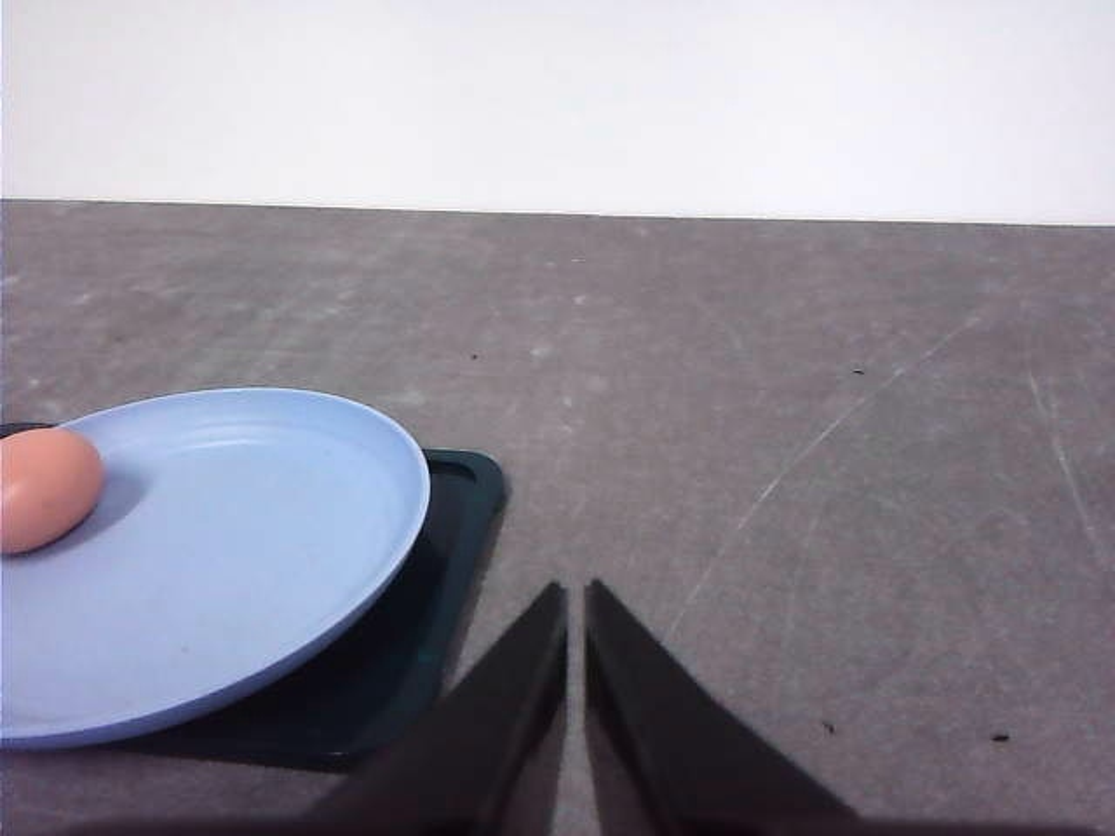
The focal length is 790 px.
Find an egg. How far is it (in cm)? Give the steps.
Location: (42, 490)
Opposite edges: (52, 425), (52, 542)
Apparent size = 542 - 425 = 117 px
Physical size: about 4.9 cm
Distance = focal length * physical size / apparent size = 790 * 4.9 / 117 = 33.1 cm
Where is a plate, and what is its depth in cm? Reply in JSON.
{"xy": [260, 542], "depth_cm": 32.0}
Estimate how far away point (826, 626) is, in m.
0.29
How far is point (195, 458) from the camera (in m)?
0.37
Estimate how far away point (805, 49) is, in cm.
63.3
